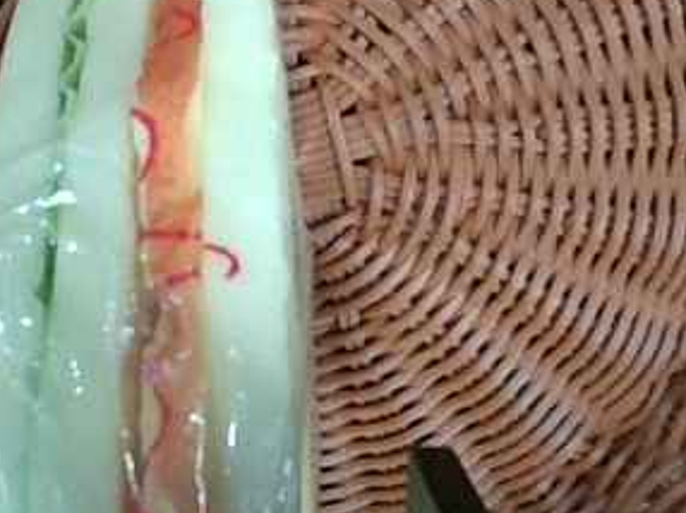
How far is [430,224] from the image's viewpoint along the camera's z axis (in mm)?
212

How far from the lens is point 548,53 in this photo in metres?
0.202

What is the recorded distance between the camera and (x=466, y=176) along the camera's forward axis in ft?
0.688

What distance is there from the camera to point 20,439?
0.130 metres

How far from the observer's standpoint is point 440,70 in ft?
0.667

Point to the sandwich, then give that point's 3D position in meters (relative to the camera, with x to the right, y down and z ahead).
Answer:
[142,329], at (-0.029, 0.011, 0.135)

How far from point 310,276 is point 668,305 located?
3.45 inches

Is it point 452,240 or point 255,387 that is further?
point 452,240

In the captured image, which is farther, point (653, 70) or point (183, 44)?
point (653, 70)

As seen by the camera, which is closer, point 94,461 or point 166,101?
point 94,461

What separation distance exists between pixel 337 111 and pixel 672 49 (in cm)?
7.4

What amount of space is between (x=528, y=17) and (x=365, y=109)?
0.040 m

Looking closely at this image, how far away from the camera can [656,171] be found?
21.0cm

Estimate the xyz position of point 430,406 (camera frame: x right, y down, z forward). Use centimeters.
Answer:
(2.0, 3.5, 22.7)

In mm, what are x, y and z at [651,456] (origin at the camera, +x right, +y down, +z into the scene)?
(72, 46, 231)

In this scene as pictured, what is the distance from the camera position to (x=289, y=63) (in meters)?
0.199

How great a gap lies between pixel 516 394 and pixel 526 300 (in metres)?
0.025

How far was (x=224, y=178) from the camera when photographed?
14.6 centimetres
